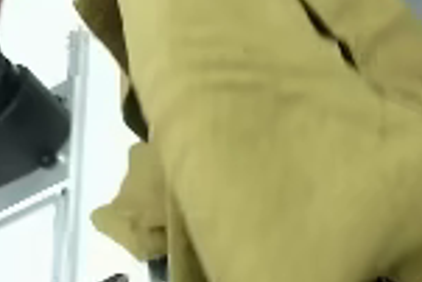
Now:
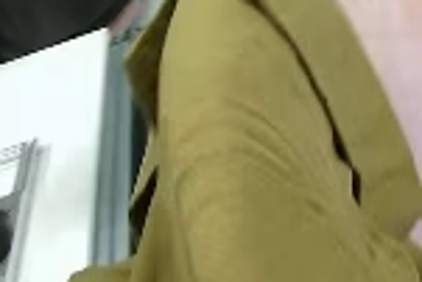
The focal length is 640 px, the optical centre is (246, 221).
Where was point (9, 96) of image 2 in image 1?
out of view
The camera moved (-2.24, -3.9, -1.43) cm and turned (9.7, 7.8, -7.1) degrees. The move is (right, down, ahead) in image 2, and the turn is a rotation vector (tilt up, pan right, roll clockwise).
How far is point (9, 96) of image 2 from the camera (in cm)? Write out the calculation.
Same point in image 1: out of view, so can't triangulate
Estimated depth ≈ 98.9 cm
